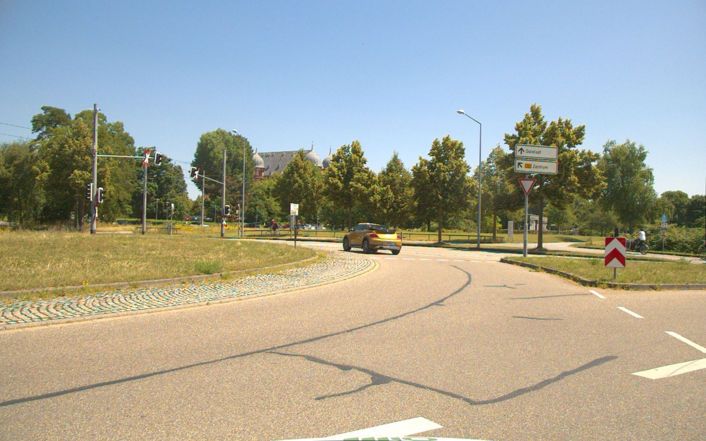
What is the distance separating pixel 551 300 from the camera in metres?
12.0

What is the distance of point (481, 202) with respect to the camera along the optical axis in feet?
186

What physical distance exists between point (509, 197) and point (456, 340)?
39.8 m

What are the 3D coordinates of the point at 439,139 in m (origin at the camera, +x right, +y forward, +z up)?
(6.91, 51.02, 6.34)

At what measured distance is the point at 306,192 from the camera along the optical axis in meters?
58.1

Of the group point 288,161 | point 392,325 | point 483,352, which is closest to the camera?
point 483,352

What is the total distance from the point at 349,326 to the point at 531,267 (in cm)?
1536

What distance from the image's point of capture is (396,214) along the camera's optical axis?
63014mm

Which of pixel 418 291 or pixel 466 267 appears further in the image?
pixel 466 267

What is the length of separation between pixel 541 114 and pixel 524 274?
29879 millimetres

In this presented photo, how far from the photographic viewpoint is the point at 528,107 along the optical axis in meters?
45.1

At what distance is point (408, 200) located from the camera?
208 ft

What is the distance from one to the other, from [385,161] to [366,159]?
599 centimetres

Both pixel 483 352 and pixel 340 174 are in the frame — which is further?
pixel 340 174

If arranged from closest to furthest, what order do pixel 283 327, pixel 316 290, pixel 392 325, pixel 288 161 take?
pixel 283 327 → pixel 392 325 → pixel 316 290 → pixel 288 161

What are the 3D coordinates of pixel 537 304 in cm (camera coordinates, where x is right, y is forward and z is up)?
(346, 1154, -162)

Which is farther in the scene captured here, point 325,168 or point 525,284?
point 325,168

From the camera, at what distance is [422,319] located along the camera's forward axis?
926cm

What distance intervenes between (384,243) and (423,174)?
2259cm

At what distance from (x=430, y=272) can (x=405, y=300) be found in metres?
6.61

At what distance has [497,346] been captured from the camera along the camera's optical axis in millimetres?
7357

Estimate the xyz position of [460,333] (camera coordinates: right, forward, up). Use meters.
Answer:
(1.40, 8.14, -1.53)

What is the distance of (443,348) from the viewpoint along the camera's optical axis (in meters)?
7.06
